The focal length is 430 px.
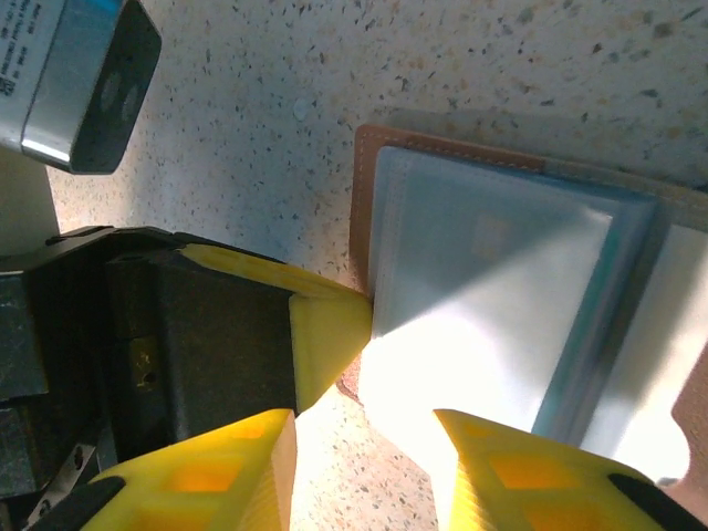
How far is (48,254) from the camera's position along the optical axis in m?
0.092

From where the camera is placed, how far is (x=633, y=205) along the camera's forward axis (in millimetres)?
85

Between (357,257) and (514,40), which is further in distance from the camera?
(357,257)

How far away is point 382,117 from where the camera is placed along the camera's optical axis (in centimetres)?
13.6

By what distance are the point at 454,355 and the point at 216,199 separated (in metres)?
0.143

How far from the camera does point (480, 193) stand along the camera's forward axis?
105 millimetres

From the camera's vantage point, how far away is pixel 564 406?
0.103 meters

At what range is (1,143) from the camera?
0.094 m

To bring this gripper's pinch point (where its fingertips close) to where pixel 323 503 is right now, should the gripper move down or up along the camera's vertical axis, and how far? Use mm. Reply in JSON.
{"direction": "down", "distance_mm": 78}

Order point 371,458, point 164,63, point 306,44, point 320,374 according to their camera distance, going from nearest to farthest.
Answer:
1. point 320,374
2. point 306,44
3. point 371,458
4. point 164,63

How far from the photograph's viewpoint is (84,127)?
0.096m

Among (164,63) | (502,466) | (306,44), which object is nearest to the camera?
(502,466)

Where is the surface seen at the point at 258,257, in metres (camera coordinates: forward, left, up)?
(0.152, 0.034, 0.004)

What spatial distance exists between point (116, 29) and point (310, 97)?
0.242ft

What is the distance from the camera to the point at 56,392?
0.282 feet

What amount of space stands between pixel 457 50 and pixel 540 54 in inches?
0.89

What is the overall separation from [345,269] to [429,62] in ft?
0.245

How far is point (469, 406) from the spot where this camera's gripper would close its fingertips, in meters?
0.041

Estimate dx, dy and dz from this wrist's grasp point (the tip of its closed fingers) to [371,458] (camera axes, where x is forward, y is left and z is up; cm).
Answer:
(8.3, -0.5, -4.2)

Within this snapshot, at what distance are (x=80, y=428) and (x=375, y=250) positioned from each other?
0.090 m

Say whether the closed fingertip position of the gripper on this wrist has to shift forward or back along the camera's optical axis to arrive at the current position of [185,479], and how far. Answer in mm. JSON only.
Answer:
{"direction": "back", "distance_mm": 23}

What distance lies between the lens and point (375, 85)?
13.4cm

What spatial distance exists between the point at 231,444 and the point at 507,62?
0.106 metres

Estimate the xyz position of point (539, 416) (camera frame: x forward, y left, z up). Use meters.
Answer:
(0.107, -0.046, -0.036)

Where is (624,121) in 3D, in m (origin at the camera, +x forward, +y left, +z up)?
(0.093, -0.059, 0.032)

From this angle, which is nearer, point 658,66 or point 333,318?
point 658,66

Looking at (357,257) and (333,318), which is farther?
(357,257)
